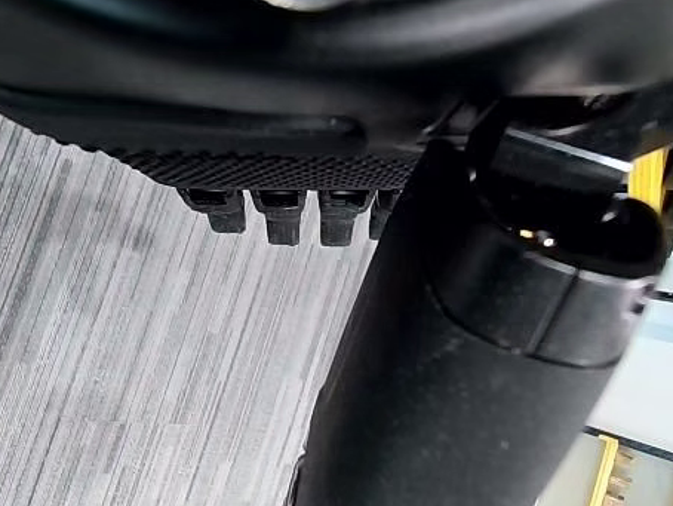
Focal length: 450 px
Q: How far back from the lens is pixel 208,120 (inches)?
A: Around 2.7 inches
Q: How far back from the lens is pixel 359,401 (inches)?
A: Around 3.8 inches
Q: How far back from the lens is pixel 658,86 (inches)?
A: Around 2.6 inches
